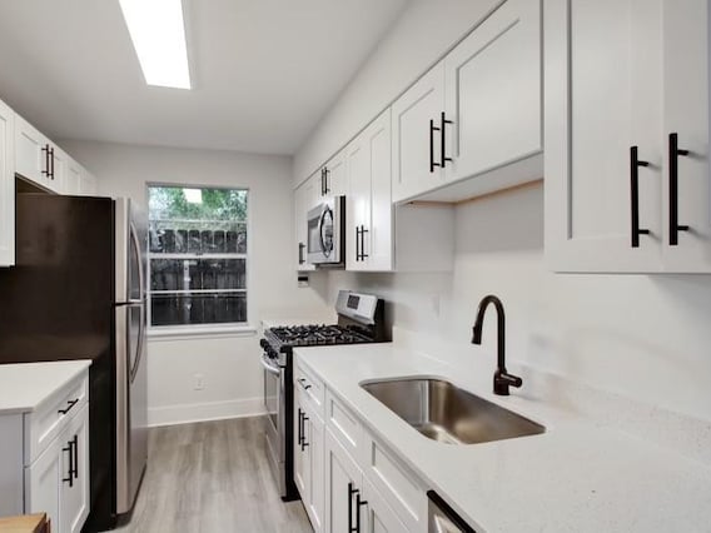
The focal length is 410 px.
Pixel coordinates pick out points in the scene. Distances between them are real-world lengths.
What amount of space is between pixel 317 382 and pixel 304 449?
51 cm

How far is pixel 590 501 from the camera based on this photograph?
872mm

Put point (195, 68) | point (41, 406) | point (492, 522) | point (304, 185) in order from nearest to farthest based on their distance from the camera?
point (492, 522)
point (41, 406)
point (195, 68)
point (304, 185)

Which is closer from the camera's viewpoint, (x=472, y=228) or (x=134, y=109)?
(x=472, y=228)

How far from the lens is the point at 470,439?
63.5 inches

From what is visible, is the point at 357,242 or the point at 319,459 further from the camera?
the point at 357,242

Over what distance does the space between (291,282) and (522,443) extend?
330 cm

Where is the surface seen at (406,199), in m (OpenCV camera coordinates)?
(0.23, -0.30, 1.89)

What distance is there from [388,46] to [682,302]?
165 cm

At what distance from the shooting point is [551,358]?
59.8 inches

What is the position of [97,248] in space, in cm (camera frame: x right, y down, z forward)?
(-144, -10, 225)

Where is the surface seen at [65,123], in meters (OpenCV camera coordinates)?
(-2.25, -1.11, 3.12)

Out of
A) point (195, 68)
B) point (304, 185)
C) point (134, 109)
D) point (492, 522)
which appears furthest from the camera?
point (304, 185)

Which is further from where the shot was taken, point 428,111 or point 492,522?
point 428,111

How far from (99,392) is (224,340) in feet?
5.74

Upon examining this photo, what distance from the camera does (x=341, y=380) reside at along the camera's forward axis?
5.75 ft

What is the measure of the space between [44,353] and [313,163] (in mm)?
2247

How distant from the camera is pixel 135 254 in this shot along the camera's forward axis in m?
2.44

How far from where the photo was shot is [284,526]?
7.43 feet

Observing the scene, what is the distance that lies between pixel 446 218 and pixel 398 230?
0.88ft

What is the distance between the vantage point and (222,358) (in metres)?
3.97

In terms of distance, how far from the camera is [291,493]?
8.28ft

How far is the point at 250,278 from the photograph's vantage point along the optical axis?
4122 mm
